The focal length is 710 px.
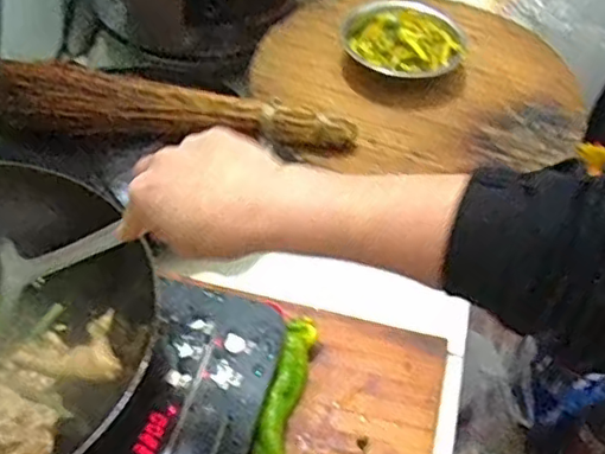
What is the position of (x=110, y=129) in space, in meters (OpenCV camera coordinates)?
(-0.202, -0.103, 0.773)

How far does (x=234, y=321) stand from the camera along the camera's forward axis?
0.645m

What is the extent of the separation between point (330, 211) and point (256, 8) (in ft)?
1.957

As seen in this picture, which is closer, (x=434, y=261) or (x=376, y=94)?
(x=434, y=261)

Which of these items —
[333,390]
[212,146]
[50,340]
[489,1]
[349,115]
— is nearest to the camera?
[212,146]

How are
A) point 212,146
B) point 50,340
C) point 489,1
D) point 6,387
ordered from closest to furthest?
1. point 212,146
2. point 6,387
3. point 50,340
4. point 489,1

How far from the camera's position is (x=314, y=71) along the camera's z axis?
0.879 meters

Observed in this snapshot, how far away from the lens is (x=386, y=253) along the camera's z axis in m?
0.377

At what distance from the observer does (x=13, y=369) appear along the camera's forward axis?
1.847 feet

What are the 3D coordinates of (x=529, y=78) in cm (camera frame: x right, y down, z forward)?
(29.1, -19.0, 89.7)

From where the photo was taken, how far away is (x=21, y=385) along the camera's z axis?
0.557 m

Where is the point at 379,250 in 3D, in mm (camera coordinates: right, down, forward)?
(41, 13, 377)

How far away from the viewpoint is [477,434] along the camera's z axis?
1.391m

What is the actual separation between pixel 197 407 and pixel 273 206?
26.4 centimetres

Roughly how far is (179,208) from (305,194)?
73 millimetres

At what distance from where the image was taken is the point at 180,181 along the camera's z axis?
16.29 inches

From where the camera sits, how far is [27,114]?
2.517 feet

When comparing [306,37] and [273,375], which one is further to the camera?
[306,37]

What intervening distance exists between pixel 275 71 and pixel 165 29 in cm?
16.4

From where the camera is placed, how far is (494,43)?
946 millimetres

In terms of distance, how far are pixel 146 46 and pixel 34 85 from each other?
0.729 ft

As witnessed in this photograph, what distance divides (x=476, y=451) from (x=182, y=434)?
3.166 ft

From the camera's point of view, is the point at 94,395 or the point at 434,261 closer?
the point at 434,261
